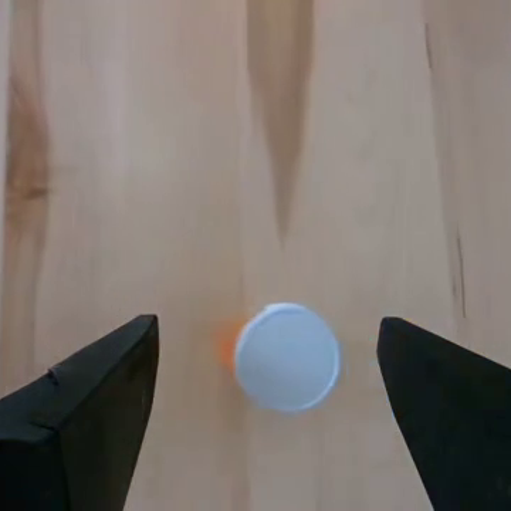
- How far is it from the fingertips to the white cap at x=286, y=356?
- From the fingertips, the distance to the white cap at x=286, y=356 comes to 0.3 inches.
